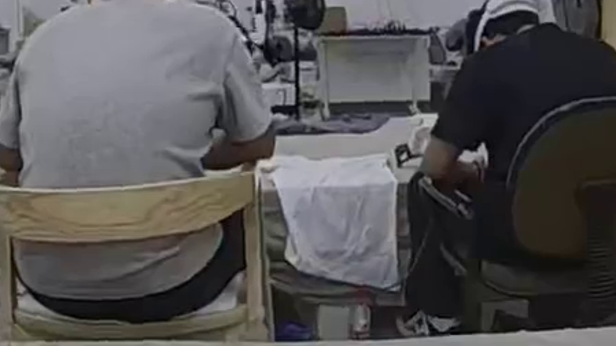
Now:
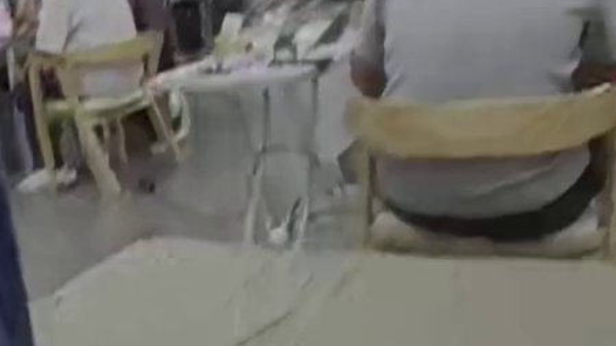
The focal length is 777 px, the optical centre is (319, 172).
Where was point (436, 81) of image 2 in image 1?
[66, 166]
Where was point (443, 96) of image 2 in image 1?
[71, 182]
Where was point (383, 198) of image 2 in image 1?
[23, 282]
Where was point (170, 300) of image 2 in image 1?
out of view
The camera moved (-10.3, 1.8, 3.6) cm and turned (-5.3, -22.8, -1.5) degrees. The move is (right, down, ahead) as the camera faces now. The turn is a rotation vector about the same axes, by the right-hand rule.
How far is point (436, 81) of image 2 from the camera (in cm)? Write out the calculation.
In image 1: (66, 166)
Lens distortion: too large to triangulate
Estimated depth ≈ 135.9 cm
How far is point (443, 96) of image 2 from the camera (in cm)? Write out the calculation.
In image 1: (71, 182)
Lens distortion: too large to triangulate
Estimated depth ≈ 135.5 cm
